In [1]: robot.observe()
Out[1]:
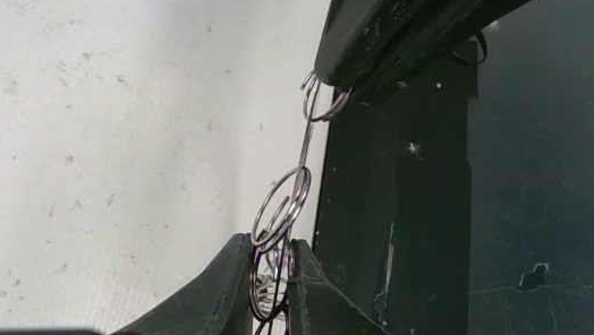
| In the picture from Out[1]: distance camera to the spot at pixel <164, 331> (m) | 0.076 |
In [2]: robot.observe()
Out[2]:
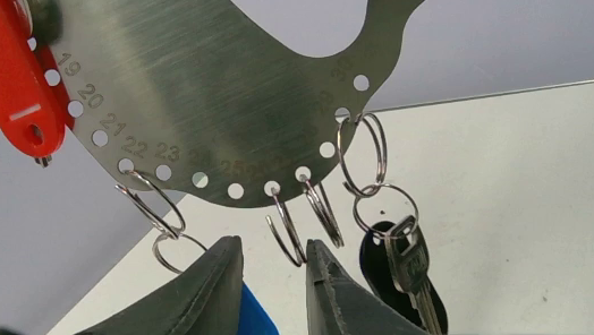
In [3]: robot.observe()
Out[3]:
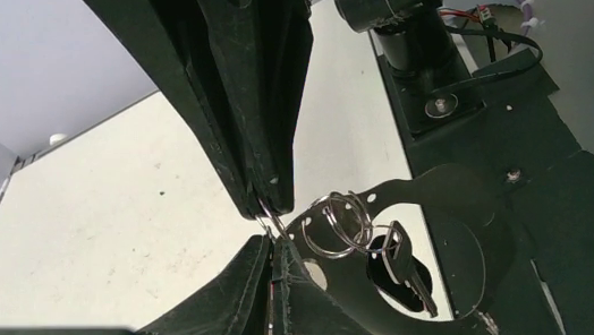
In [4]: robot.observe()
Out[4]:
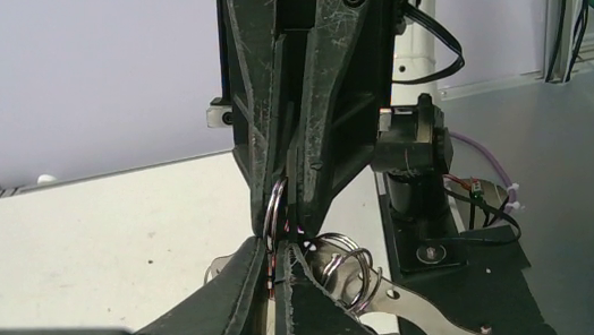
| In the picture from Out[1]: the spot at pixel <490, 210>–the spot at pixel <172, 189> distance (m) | 0.271 |
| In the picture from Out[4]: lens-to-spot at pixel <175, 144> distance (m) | 0.902 |
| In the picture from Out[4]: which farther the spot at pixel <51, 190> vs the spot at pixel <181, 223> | spot at pixel <51, 190> |
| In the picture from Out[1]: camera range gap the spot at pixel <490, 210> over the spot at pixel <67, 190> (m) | 0.071 |
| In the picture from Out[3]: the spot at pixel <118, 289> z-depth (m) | 0.550 |
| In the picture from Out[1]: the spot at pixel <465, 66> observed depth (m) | 0.479 |
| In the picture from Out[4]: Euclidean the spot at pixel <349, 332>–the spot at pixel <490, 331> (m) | 0.411 |
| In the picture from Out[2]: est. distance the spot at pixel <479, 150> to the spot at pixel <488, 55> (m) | 0.207 |
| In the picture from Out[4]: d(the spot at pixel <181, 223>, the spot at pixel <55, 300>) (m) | 0.189 |
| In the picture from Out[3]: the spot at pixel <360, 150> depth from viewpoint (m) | 0.491 |
